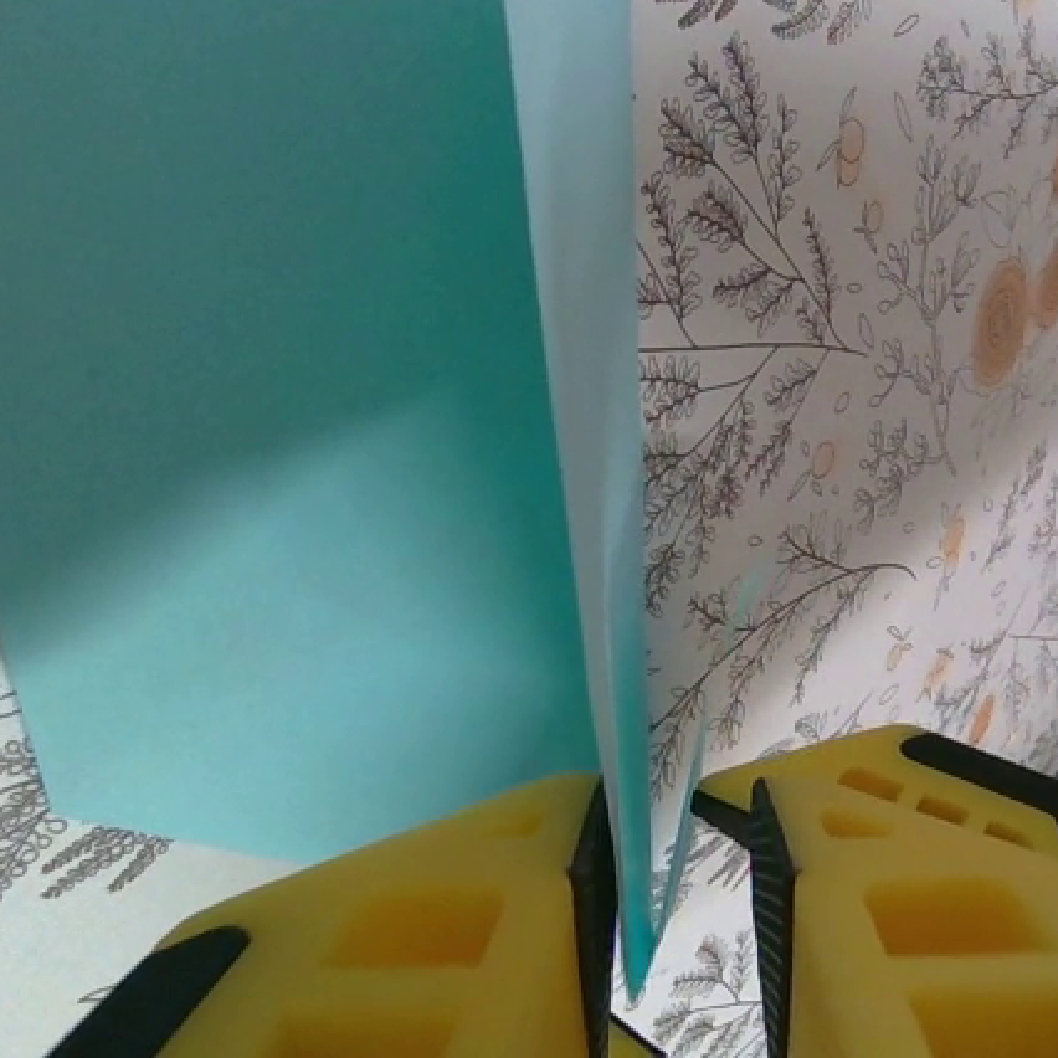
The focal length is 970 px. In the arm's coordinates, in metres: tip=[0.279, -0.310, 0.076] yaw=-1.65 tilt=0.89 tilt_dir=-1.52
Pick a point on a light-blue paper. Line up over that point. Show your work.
Light-blue paper: at (219, 189)
Going straight down, the gripper lands at: (412, 670)
Gap right in the picture ≈ -0.013 m
Gap up in the picture ≈ 0.058 m
Picture right, in the arm's axes = (cos(yaw), sin(yaw)) = (cos(-1.65), sin(-1.65)) = (-0.079, -0.997)
Picture up, in the arm's axes = (-sin(yaw), cos(yaw)) = (0.997, -0.079)
Move = gap right × picture right + gap up × picture up = -0.013 × (-0.079, -0.997) + 0.058 × (0.997, -0.079) = (0.059, 0.008) m
Target = tip + move = (0.279, -0.310) + (0.059, 0.008) = (0.338, -0.302) m
Length of the move = √(0.059² + 0.008²) = 0.060 m
Lined up to begin with (within 0.02 m)? 0.060 ≥ 0.02, so no
